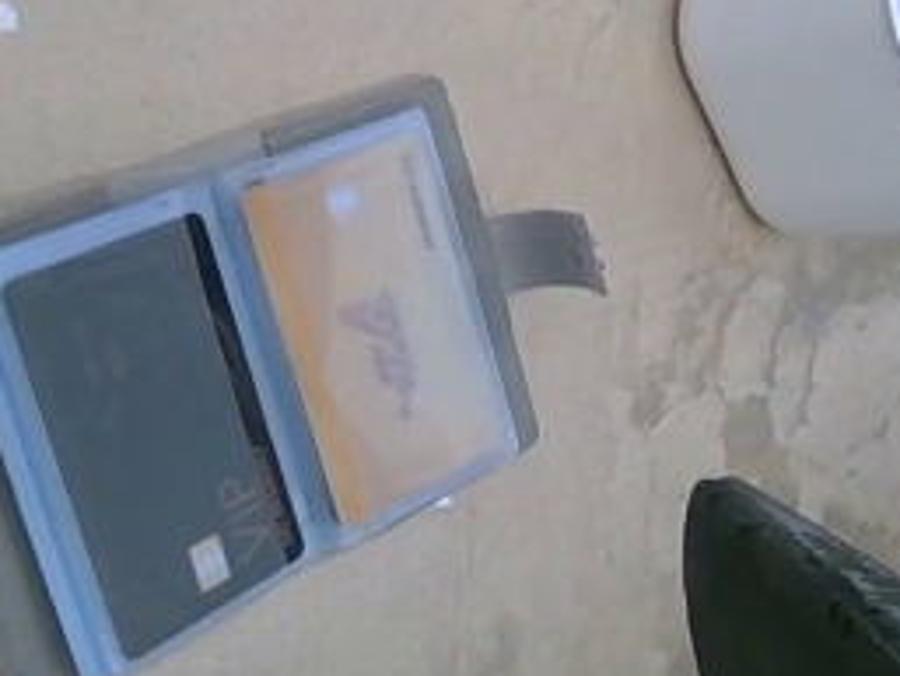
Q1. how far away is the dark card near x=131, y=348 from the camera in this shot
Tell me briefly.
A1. Its depth is about 29.5 cm.

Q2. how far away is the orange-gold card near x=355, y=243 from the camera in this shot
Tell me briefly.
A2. Its depth is about 33.2 cm.

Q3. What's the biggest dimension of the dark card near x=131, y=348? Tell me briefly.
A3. I'd say 8.5 cm.

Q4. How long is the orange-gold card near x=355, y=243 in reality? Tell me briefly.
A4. That's around 8.9 cm.

